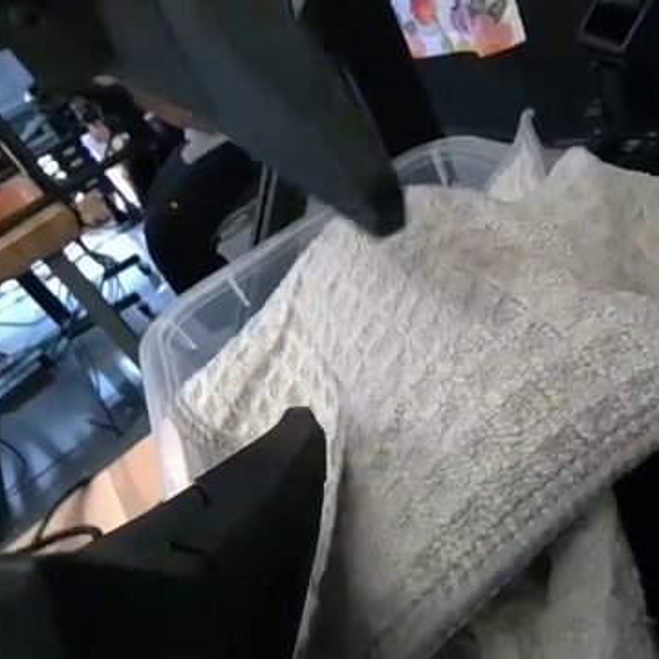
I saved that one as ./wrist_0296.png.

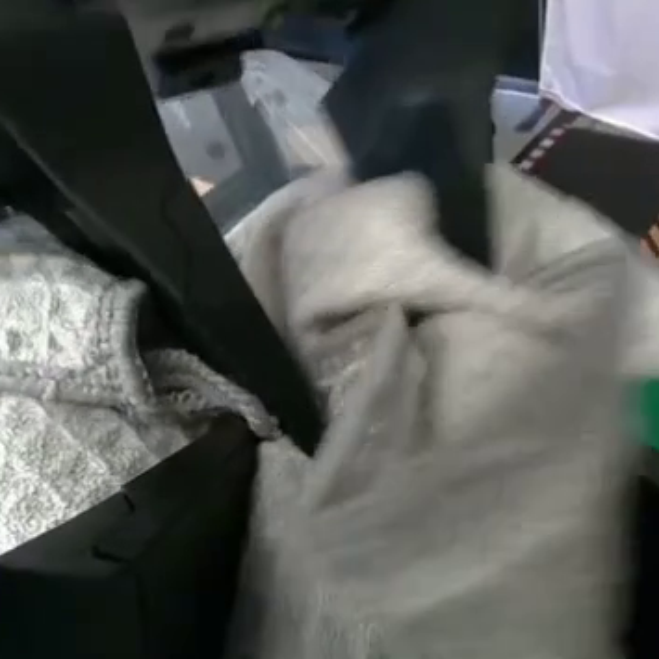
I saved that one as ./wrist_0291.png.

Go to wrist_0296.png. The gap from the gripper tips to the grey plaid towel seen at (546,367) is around 2.5 centimeters.
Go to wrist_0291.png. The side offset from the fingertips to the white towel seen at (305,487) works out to 1.6 centimeters left.
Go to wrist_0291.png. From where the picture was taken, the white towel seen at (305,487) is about 8.6 centimeters away.
